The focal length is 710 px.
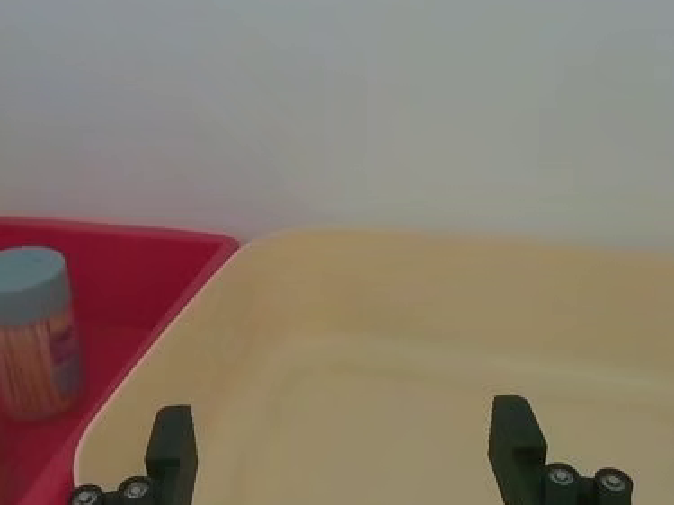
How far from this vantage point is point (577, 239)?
1.274 ft

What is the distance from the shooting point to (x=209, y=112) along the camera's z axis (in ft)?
1.336

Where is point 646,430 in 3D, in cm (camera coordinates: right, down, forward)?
(15.3, 8.9, 35.3)

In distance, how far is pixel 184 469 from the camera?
153 millimetres

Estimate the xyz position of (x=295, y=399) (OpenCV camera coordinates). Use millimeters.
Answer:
(-23, 80, 381)

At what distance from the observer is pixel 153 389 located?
0.286 metres

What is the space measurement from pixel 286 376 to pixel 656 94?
240mm

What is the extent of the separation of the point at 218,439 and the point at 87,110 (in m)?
0.212

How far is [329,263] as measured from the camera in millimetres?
410

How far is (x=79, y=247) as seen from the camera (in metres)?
0.421

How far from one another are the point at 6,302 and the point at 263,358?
0.464 ft

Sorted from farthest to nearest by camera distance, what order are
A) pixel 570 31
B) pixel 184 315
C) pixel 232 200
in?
pixel 232 200 > pixel 570 31 > pixel 184 315

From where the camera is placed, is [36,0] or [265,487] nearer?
[265,487]

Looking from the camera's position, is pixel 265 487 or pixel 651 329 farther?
pixel 651 329

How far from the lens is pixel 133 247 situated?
41.5cm

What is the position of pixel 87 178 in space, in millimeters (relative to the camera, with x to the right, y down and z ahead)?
(-156, -46, 435)

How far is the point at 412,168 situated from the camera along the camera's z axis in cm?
39.8

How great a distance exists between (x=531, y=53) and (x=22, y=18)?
28.5 centimetres

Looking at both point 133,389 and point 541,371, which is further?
point 541,371

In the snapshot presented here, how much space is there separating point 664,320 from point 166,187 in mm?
293

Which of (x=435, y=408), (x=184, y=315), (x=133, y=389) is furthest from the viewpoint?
(x=435, y=408)

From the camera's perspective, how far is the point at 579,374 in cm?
39.4

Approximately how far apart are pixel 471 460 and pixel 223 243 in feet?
0.588
